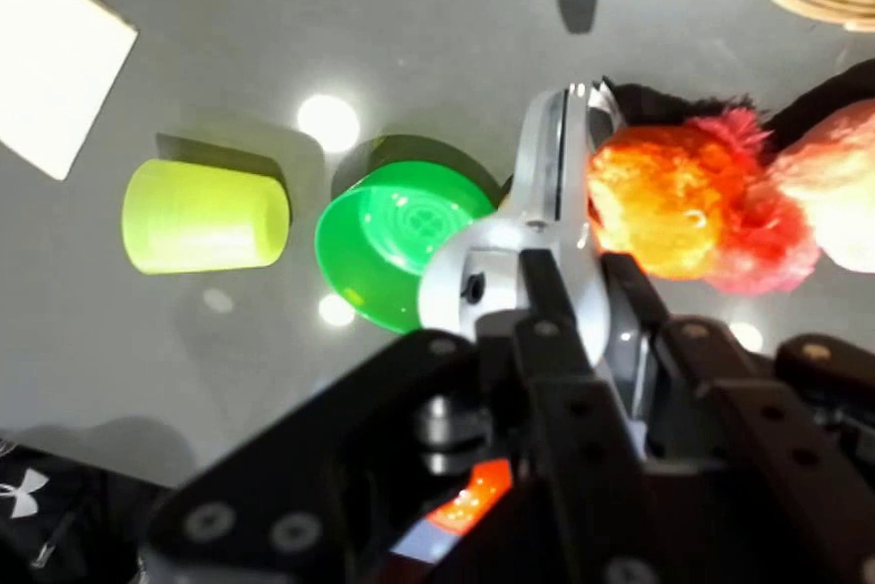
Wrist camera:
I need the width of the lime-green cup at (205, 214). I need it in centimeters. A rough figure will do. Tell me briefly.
Measured across, the lime-green cup at (205, 214) comes to 7 centimeters.
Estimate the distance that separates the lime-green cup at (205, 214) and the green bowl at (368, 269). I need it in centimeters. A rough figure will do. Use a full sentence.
The estimated distance from the green bowl at (368, 269) to the lime-green cup at (205, 214) is 11 centimeters.
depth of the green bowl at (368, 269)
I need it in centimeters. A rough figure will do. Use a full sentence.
The estimated depth of the green bowl at (368, 269) from the camera is 49 centimeters.
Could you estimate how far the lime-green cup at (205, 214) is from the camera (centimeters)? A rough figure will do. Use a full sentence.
Seen from the camera, the lime-green cup at (205, 214) lies at a depth of 45 centimeters.
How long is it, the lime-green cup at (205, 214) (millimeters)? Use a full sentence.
Lengthwise, the lime-green cup at (205, 214) comes in at around 100 millimeters.
